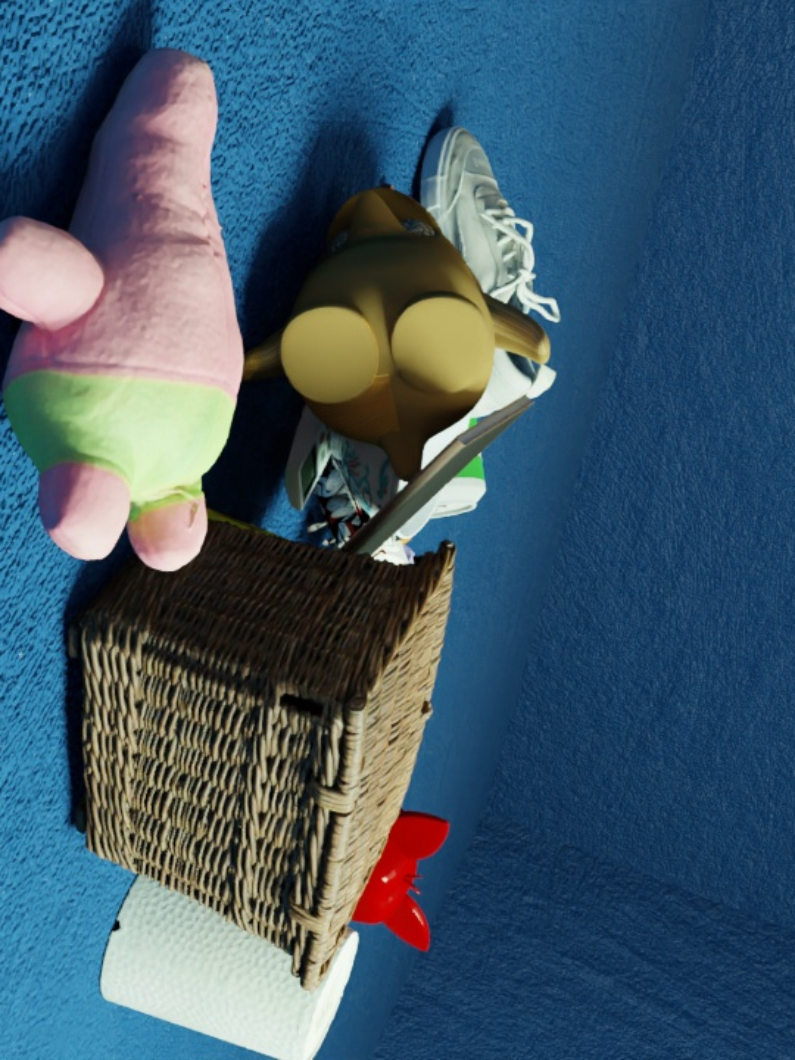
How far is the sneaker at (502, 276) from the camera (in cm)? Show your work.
Edges: (458, 126), (516, 398)
Actual size parallel to the image plane ≈ 22.5 cm
Size in the image = √((516 − 458)² + (398 − 126)²) = 278 px
Focal length ≈ 1350 px
Distance = focal length × actual size ÷ size in the image = 1350 × 22.5 ÷ 278 = 109.3 cm
